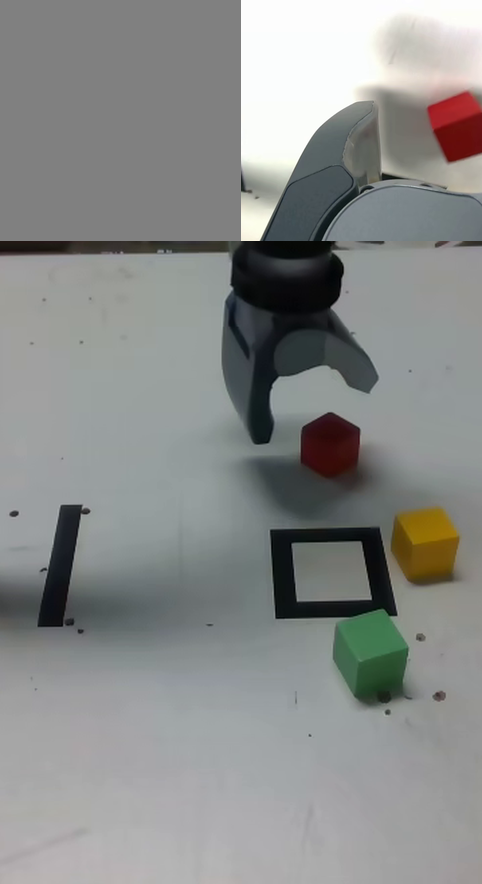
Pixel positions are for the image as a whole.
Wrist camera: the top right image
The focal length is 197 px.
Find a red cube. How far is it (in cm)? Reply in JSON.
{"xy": [460, 126], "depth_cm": 14.8}
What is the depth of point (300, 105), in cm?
20.2
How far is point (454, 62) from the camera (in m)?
0.163
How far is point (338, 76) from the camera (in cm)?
18.1
